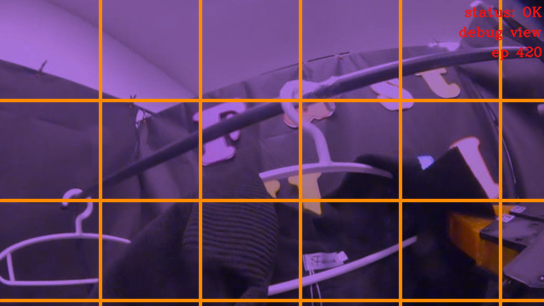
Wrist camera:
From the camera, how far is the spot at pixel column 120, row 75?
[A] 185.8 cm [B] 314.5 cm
[A] 185.8 cm
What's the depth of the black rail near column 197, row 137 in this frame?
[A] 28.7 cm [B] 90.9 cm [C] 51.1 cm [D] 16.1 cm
[A] 28.7 cm
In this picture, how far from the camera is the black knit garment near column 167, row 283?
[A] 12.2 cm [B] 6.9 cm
[A] 12.2 cm
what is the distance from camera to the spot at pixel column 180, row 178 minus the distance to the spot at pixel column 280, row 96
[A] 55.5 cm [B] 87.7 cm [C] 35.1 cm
[B] 87.7 cm
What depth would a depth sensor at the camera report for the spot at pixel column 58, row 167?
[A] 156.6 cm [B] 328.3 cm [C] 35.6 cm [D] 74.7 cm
[D] 74.7 cm
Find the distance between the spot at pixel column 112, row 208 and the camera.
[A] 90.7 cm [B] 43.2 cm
[A] 90.7 cm
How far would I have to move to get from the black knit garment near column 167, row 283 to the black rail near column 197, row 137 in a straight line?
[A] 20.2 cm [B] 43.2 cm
[A] 20.2 cm
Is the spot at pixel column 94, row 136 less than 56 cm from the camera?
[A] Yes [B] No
[B] No
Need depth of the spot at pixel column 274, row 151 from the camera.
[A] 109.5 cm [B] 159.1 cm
[A] 109.5 cm
